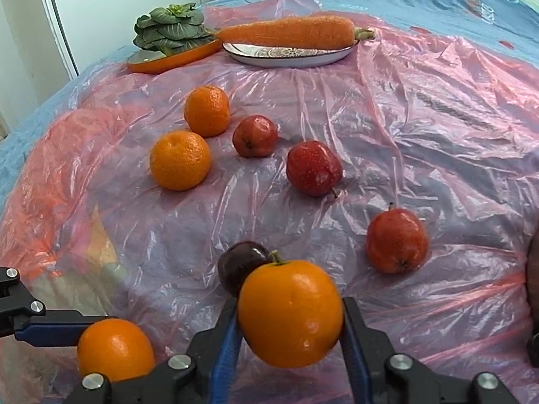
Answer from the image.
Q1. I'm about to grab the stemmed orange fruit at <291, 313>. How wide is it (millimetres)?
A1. About 38 mm across.

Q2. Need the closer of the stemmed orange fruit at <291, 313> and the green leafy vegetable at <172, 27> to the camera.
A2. Closer: the stemmed orange fruit

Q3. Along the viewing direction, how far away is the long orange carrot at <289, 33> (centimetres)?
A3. The camera is 32.3 cm from the long orange carrot at <289, 33>.

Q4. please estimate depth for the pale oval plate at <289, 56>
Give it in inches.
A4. It's roughly 12.7 in from the lens.

